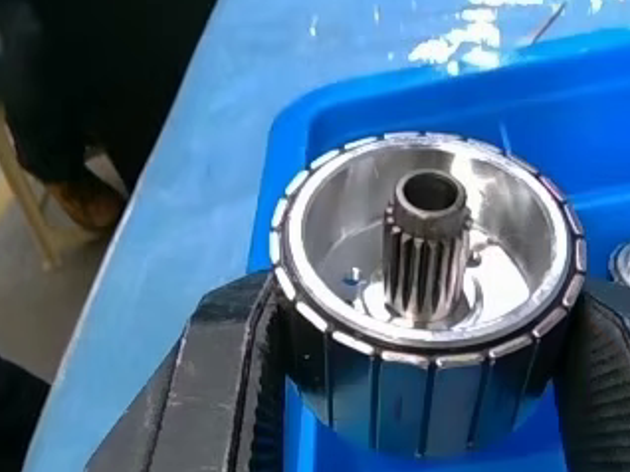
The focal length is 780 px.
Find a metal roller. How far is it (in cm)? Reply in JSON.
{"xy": [426, 256], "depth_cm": 8.3}
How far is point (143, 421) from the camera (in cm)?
6.9
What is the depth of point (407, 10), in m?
0.411
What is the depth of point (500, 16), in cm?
38.2
